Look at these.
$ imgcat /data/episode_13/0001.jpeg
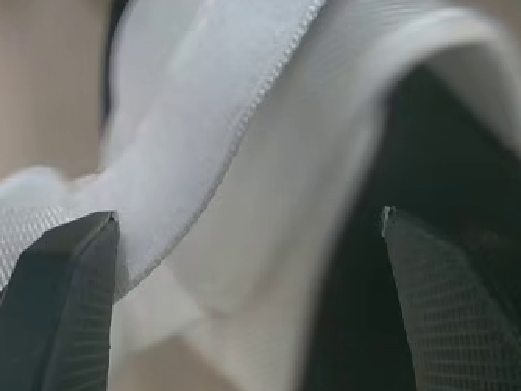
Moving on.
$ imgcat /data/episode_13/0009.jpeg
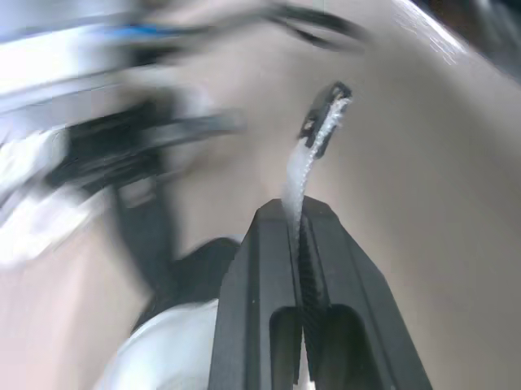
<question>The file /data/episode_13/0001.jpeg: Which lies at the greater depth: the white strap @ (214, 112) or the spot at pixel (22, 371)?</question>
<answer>Of the white strap @ (214, 112) and the spot at pixel (22, 371), the one sitting further away is the white strap @ (214, 112).</answer>
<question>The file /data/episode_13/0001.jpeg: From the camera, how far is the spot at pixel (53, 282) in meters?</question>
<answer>The distance between the lens and the spot at pixel (53, 282) is 0.070 m.</answer>
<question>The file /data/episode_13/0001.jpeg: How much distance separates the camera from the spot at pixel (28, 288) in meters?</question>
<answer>The estimated depth of the spot at pixel (28, 288) from the camera is 0.070 m.</answer>
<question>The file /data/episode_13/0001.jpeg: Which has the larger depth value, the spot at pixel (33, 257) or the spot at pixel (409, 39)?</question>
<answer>Of the spot at pixel (33, 257) and the spot at pixel (409, 39), the one with the larger depth is the spot at pixel (409, 39).</answer>
